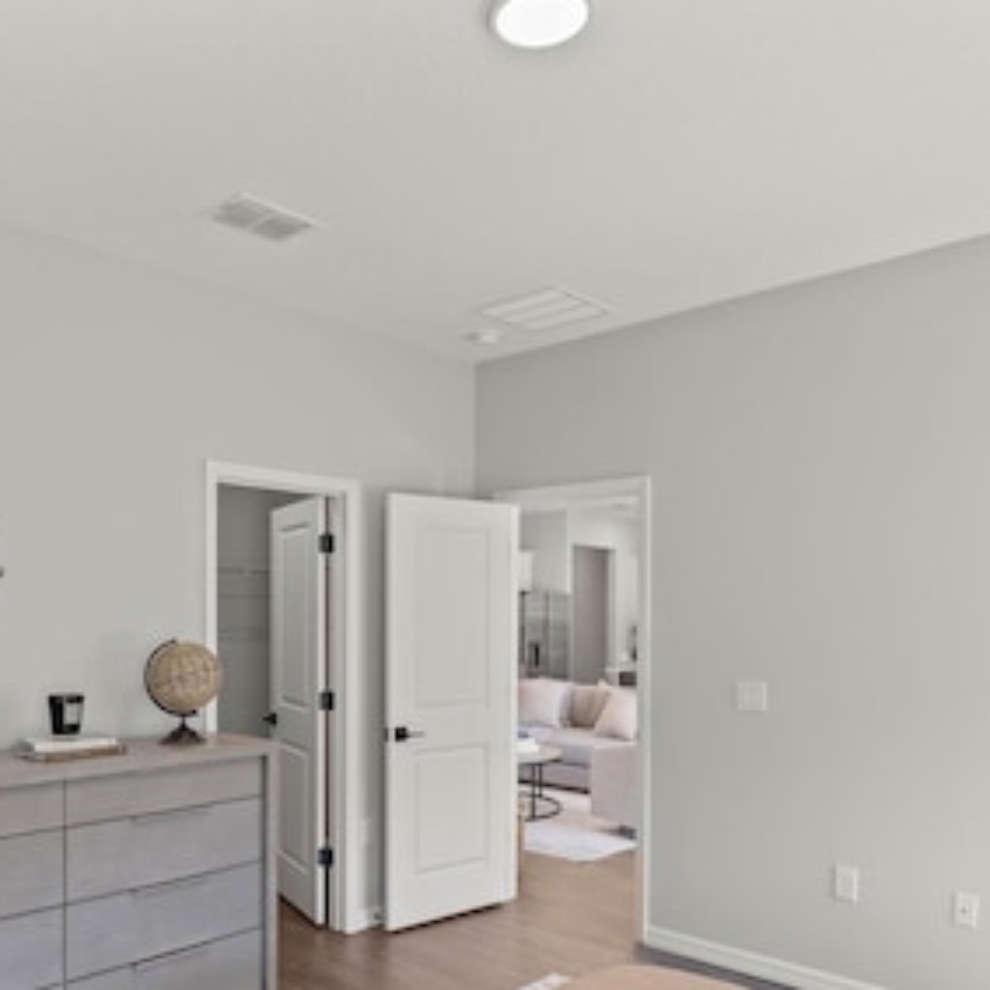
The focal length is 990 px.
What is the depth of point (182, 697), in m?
3.531
